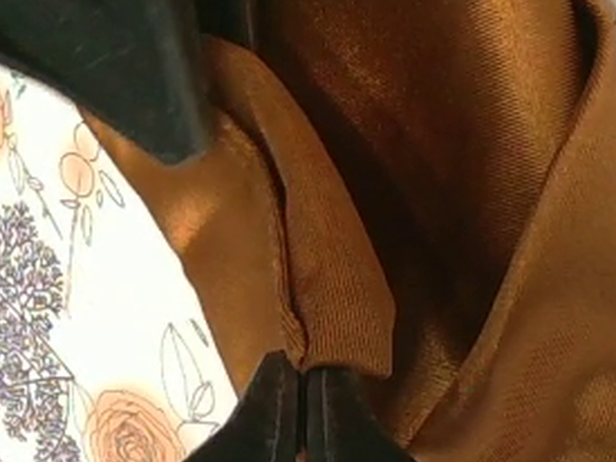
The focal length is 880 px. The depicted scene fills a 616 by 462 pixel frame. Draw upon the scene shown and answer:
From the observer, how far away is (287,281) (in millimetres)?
143

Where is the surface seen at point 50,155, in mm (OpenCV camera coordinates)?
(-67, -20, 231)

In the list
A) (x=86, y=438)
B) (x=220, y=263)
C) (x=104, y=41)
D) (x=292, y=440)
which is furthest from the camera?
(x=86, y=438)

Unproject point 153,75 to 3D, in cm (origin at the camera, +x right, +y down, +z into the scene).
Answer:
(-2.5, -2.5, 14.4)

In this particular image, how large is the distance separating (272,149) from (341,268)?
0.079 ft

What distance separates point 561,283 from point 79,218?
0.446 ft

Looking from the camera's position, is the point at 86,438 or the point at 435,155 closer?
the point at 435,155

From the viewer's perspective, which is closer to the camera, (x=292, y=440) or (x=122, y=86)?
(x=292, y=440)

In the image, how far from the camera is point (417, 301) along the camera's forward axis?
6.31 inches

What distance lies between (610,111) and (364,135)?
46 millimetres

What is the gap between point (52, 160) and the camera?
23.1 cm

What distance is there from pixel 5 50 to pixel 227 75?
0.04 metres

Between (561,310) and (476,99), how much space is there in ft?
0.12

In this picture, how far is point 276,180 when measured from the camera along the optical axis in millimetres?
152

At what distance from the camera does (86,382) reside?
0.800ft

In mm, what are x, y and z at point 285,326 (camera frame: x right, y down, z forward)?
(-4, 15, 140)

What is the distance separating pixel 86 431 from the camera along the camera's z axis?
24.9cm

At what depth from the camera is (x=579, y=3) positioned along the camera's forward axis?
0.465 feet

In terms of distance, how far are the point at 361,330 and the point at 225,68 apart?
53 millimetres

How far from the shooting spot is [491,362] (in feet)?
0.46

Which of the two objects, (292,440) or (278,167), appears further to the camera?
(278,167)

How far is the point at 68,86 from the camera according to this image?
152 millimetres

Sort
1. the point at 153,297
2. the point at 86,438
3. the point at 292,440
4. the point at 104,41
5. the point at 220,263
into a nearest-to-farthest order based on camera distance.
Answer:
1. the point at 292,440
2. the point at 104,41
3. the point at 220,263
4. the point at 153,297
5. the point at 86,438
